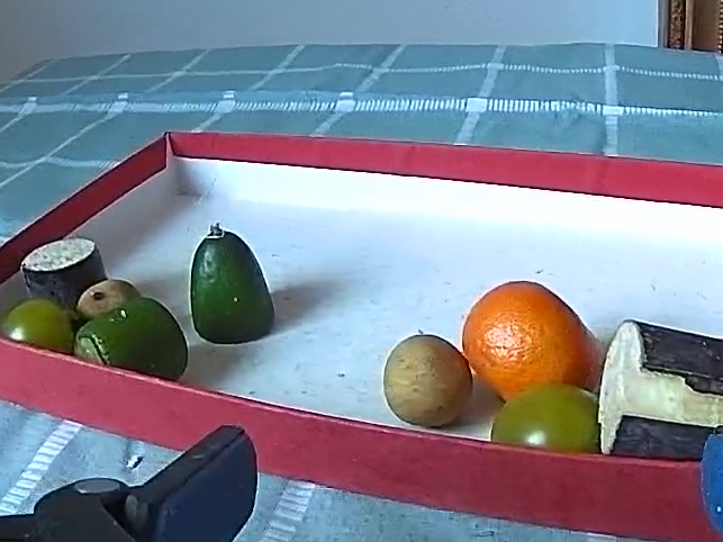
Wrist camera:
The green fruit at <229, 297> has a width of 3 centimetres.
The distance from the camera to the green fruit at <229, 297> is 30 centimetres.
